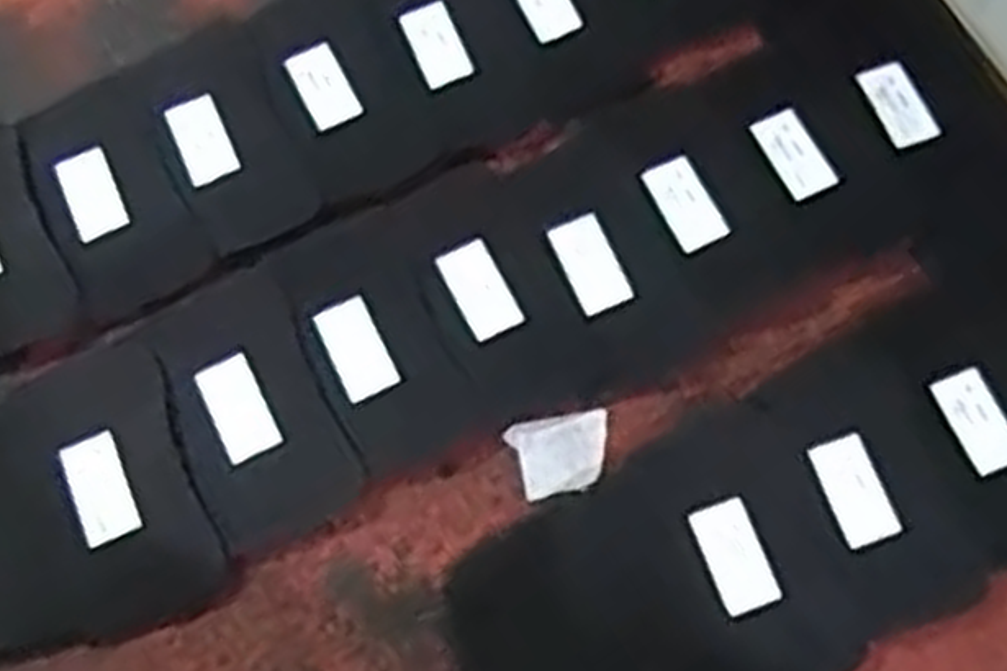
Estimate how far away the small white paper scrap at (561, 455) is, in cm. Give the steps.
Edges: (503, 440), (608, 414)
Actual size: about 4.1 cm
Size in the image = sqrt((608 - 503)^2 + (440 - 414)^2) = 108 px
Focal length: about 1310 px
Depth = focal length * actual size / size in the image = 1310 * 4.1 / 108 = 49.7 cm
